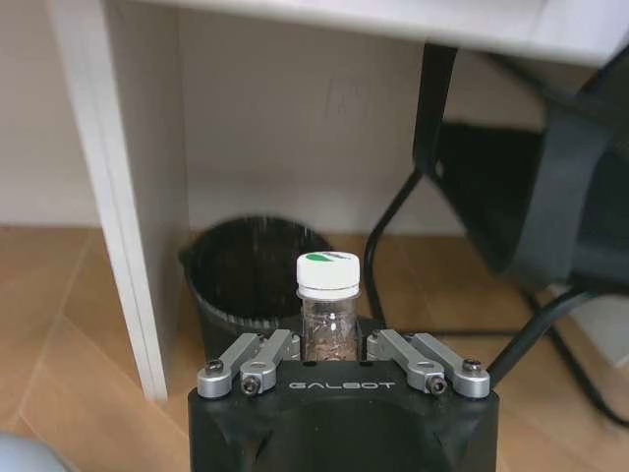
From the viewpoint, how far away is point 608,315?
3.155ft

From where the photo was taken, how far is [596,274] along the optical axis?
460mm

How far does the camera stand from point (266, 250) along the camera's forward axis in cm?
72.7

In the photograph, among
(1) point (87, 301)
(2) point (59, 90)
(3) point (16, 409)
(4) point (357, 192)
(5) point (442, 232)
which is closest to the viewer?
(3) point (16, 409)

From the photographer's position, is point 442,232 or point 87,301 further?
point 442,232

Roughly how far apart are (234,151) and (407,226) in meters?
0.543

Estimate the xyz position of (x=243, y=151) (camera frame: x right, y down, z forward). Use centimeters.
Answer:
(-15.6, -20.5, 90.1)

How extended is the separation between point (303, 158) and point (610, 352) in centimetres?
90.5

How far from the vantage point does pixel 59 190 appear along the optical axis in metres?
0.903

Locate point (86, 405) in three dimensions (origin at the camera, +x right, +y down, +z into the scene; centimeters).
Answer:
(-38.8, 29.0, 66.7)

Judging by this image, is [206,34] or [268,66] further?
[268,66]

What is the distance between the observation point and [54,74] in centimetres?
74.3

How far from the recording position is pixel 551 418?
0.797 meters

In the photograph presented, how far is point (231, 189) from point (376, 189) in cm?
37.7

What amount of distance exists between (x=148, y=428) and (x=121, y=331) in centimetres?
21.8

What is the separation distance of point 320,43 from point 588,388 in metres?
0.952

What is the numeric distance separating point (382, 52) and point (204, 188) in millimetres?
510

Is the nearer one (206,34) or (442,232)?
(206,34)

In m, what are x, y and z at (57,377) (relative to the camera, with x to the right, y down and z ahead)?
(-0.460, 0.251, 0.697)

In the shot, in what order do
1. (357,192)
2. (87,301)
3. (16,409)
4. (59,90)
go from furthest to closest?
1. (357,192)
2. (87,301)
3. (59,90)
4. (16,409)

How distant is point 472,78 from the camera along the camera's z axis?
0.843m

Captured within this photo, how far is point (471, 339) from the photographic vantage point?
2.950ft

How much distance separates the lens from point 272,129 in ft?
2.871
